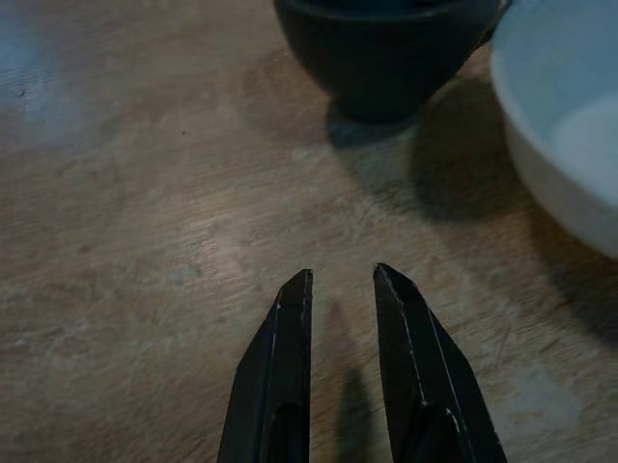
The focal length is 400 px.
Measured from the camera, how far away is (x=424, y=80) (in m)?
0.149

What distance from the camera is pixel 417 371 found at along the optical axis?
70 mm

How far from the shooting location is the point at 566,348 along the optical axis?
4.84 inches

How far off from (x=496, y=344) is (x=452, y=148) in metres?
0.090

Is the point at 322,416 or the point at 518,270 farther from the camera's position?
the point at 518,270

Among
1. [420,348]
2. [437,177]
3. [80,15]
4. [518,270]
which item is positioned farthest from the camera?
[80,15]

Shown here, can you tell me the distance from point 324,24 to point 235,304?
0.332 ft

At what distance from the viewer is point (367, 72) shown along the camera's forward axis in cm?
14.4

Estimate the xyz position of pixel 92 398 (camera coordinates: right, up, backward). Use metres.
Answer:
(-0.071, -0.054, -0.126)

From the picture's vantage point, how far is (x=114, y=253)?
0.516 feet

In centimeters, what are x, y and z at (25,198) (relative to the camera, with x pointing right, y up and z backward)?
(-13.0, 1.5, -17.8)

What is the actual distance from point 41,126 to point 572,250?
255 millimetres

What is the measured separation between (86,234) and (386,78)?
0.447ft

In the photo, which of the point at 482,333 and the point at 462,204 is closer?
the point at 482,333

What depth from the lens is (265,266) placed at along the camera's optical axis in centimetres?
14.8

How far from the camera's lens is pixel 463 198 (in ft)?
0.526

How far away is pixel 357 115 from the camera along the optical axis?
0.181 metres

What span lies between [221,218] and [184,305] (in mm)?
39

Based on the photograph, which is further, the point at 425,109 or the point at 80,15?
the point at 80,15

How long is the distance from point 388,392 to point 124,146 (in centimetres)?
17.1

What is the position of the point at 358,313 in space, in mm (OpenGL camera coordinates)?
(16, -28, -134)

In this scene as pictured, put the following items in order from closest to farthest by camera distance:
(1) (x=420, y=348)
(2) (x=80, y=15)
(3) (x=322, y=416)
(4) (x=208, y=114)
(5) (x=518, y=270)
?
(1) (x=420, y=348) < (3) (x=322, y=416) < (5) (x=518, y=270) < (4) (x=208, y=114) < (2) (x=80, y=15)

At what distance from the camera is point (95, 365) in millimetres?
132
